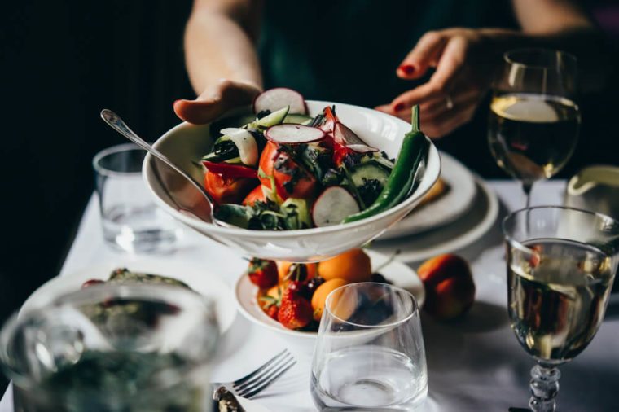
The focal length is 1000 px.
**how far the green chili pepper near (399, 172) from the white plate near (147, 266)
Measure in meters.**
0.312m

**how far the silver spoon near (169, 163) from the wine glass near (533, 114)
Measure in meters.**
0.416m

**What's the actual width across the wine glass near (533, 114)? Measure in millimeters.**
91mm

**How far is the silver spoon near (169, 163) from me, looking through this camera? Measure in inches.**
30.7in

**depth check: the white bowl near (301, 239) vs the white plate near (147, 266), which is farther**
The white plate

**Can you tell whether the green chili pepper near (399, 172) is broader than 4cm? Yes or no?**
No

